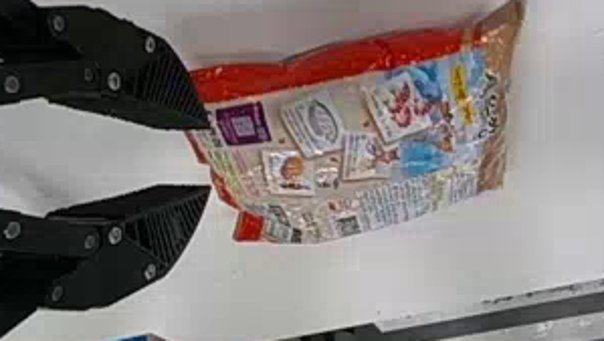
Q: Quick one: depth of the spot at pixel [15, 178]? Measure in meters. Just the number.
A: 0.389
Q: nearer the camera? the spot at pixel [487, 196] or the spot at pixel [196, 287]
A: spot at pixel [487, 196]
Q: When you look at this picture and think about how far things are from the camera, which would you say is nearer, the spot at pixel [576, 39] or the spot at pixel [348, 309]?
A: spot at pixel [576, 39]
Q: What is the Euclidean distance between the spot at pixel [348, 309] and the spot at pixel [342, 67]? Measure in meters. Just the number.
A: 0.409
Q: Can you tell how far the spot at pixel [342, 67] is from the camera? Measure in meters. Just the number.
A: 0.284
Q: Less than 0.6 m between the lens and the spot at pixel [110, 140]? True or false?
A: true
